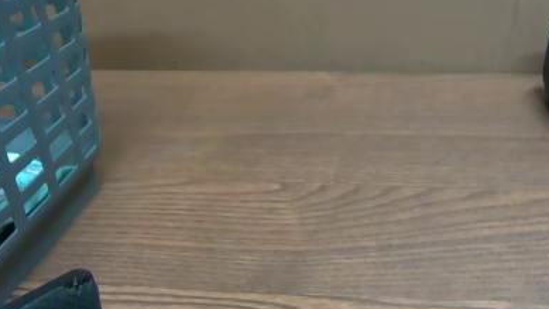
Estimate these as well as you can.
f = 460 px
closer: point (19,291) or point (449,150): point (19,291)
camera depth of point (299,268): 326 mm
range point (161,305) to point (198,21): 438 mm
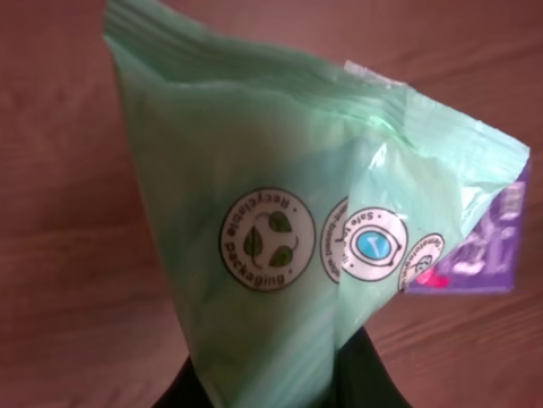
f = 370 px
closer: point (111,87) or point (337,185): point (337,185)
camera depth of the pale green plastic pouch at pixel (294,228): 64 mm
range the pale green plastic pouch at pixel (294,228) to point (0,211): 364 mm
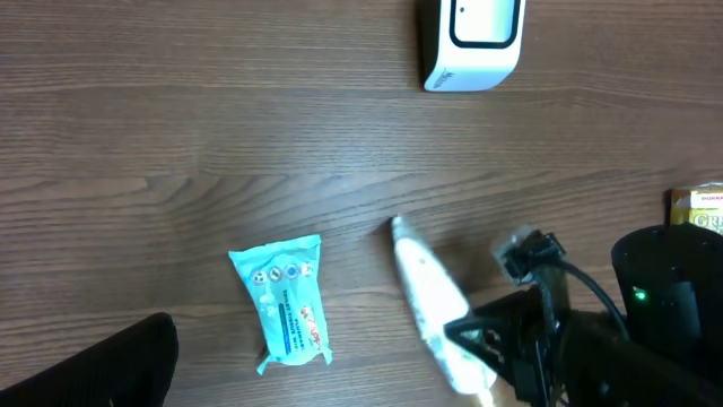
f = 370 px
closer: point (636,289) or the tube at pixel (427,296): point (636,289)
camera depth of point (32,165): 328 mm
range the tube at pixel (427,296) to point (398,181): 125 mm
